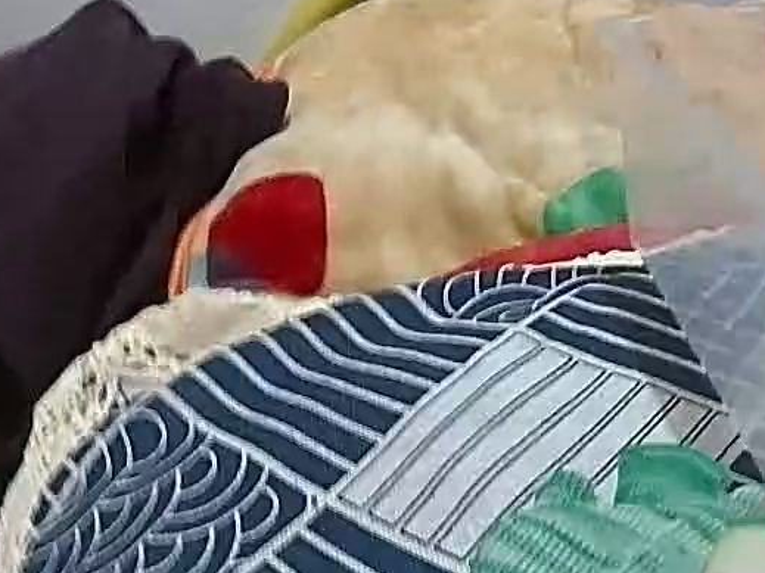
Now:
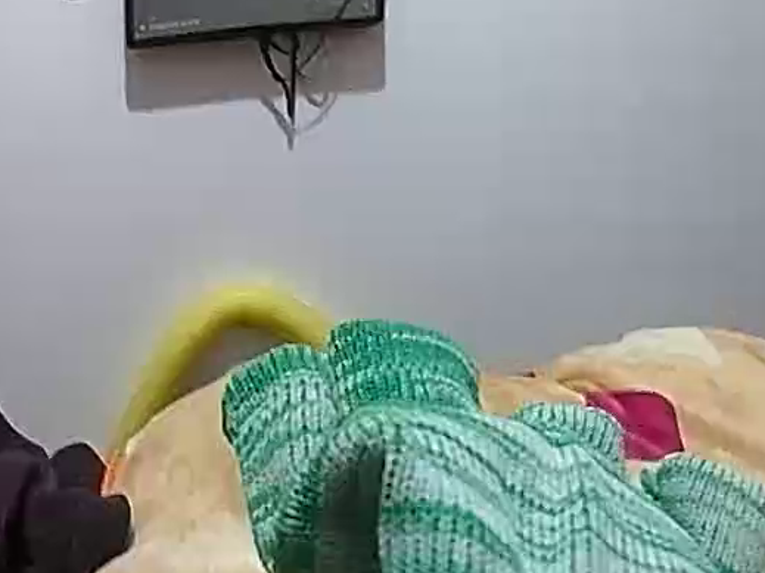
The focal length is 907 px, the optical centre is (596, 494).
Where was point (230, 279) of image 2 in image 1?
out of view
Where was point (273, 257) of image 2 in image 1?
out of view
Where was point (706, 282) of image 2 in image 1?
out of view
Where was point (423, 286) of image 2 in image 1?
out of view
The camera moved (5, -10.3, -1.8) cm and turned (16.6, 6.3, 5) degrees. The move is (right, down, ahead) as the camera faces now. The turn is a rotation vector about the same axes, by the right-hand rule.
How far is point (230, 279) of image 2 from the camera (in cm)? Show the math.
In image 1: out of view, so can't triangulate
Depth by eye ≈ 137.0 cm
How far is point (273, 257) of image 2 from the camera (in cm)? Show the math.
In image 1: out of view, so can't triangulate
Depth by eye ≈ 138.1 cm
